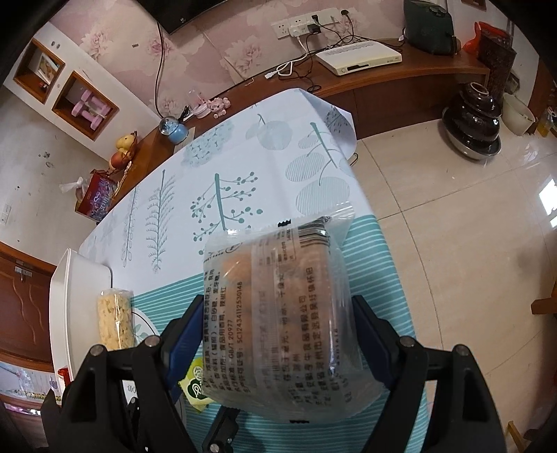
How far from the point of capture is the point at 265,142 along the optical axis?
0.674 ft

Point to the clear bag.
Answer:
(279, 324)

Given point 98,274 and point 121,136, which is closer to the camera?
point 98,274

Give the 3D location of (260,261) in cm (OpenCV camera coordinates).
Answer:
(-0.9, 1.1, 10.3)

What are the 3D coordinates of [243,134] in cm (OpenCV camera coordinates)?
(-4.1, -12.3, 22.4)

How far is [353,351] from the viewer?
0.081 metres

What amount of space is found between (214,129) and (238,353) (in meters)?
0.275

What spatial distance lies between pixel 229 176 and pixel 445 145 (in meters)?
1.091

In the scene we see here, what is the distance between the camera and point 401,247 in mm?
720

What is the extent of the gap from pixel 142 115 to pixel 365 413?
127.5cm

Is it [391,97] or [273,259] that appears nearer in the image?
[273,259]

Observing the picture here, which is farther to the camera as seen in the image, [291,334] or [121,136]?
[121,136]

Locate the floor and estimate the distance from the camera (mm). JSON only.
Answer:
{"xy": [453, 195], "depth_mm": 675}

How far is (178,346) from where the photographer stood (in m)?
0.070

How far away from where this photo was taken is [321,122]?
186 millimetres

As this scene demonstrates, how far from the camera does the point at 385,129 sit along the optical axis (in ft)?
2.752

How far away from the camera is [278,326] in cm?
8.2

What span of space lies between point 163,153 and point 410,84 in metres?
1.136

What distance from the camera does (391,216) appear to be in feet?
2.523
